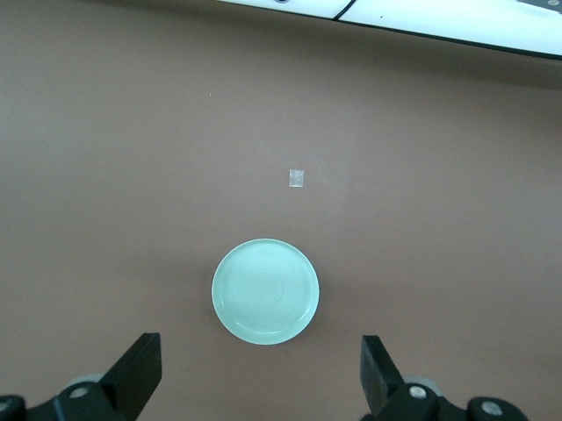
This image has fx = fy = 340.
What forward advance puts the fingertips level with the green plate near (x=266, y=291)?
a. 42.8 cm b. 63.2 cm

a

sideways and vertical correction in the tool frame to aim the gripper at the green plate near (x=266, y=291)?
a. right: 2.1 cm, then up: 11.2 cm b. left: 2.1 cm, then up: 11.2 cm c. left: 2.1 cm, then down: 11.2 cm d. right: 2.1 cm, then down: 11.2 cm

c

